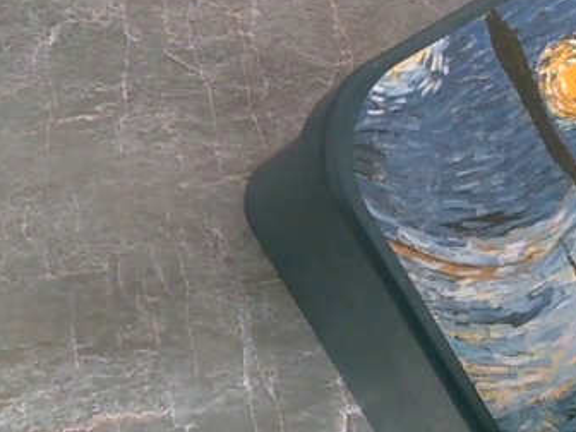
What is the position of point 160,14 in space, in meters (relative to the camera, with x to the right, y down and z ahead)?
(-0.030, -0.047, 0.158)

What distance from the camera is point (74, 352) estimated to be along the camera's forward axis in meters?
0.147

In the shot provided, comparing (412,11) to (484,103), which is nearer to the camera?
(484,103)

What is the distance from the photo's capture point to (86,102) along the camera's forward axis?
15.2 cm

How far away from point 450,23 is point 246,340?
9.0cm

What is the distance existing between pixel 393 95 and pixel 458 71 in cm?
1.1

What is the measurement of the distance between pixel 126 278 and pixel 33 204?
26mm

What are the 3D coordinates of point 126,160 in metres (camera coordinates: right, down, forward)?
(-0.036, -0.013, 0.153)

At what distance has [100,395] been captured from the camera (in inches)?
5.81

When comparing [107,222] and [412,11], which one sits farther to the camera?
[412,11]

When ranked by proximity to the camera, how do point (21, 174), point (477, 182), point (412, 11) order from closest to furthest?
point (477, 182)
point (21, 174)
point (412, 11)

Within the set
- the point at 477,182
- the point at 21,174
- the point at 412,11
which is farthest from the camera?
the point at 412,11

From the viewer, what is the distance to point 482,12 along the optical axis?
0.309ft

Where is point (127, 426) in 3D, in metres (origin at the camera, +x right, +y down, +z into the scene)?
(-0.035, 0.046, 0.148)

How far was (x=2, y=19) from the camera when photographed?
0.149m

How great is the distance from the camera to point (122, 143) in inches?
6.02

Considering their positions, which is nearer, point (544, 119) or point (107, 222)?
point (544, 119)

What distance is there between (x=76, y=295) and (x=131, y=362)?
19 mm

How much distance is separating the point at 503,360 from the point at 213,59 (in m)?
0.100

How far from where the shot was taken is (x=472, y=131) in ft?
0.303

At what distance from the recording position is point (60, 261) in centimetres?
14.8

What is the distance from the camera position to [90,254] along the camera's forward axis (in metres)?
0.149
